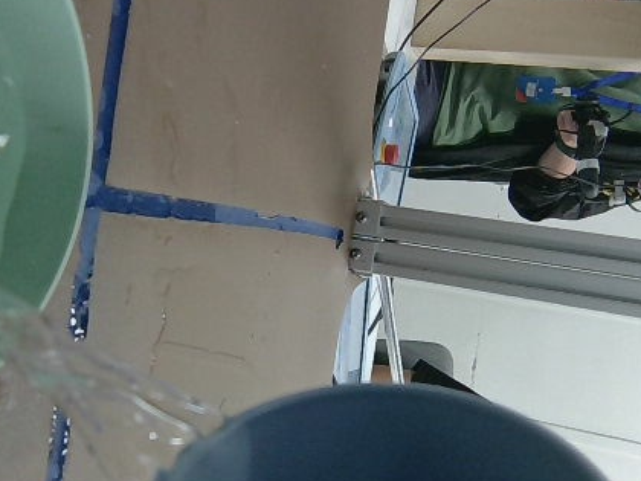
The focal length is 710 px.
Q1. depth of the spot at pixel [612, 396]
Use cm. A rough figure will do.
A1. 237 cm.

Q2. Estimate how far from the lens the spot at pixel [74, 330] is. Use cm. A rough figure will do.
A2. 26 cm.

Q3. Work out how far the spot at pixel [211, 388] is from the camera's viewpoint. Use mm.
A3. 386 mm.

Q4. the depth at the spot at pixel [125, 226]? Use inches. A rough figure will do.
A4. 11 in.

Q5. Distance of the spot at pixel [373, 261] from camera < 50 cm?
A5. No.

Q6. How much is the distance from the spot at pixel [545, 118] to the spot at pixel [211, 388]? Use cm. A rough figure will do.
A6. 136 cm.

